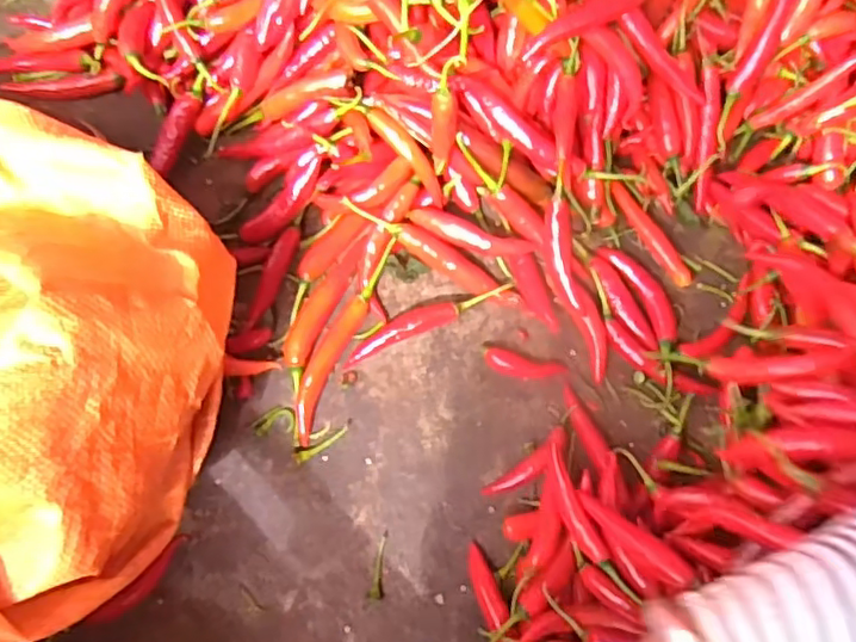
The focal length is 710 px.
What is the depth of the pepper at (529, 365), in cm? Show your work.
Edges: (483, 351), (564, 373)
True size ~ 6.5 cm
Size in pixels = sqrt((564 - 483)**2 + (373 - 351)**2) = 84 px
Depth = focal length * true size / size in pixels = 710 * 6.5 / 84 = 54.9 cm
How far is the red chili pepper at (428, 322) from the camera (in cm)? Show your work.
Edges: (345, 363), (512, 286)
True size ~ 14.4 cm
Size in pixels = sqrt((512 - 345)**2 + (363 - 286)**2) = 184 px
Depth = focal length * true size / size in pixels = 710 * 14.4 / 184 = 55.6 cm
